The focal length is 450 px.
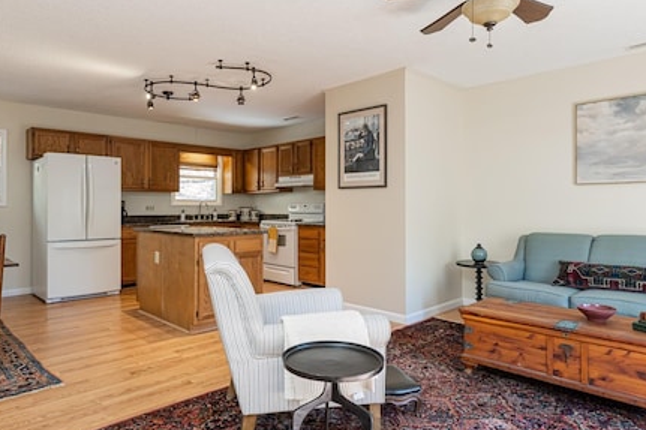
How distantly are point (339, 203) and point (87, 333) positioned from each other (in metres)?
2.90

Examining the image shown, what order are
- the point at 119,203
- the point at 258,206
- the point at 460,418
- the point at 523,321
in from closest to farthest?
the point at 460,418
the point at 523,321
the point at 119,203
the point at 258,206

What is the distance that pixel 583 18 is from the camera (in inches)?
141

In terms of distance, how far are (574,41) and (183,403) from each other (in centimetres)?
411

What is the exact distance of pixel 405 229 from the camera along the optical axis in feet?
14.6

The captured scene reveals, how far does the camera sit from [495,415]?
98.3 inches

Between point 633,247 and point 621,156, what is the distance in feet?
2.92

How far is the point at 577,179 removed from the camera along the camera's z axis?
467cm

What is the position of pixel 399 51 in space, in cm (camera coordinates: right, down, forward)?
(63, -139, 409)

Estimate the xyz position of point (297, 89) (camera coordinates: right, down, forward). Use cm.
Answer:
(-32, -140, 519)

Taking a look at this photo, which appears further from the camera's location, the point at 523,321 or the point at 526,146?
the point at 526,146

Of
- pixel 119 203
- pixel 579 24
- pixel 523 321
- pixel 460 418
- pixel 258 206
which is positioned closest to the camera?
pixel 460 418

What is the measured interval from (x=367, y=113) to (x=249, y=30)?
65.4 inches

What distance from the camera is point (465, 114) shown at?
18.1 feet

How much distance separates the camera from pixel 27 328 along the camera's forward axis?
3.88 metres

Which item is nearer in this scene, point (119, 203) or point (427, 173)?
point (427, 173)

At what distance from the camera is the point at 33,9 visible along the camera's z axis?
3.00m

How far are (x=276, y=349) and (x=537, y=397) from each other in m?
1.80

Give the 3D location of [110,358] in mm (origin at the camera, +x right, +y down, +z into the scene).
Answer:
(-1630, 1100, 3166)

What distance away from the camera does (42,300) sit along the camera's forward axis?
5120 millimetres

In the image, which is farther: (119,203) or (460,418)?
(119,203)

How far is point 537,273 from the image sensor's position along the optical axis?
4405 millimetres

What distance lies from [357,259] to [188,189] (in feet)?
12.9
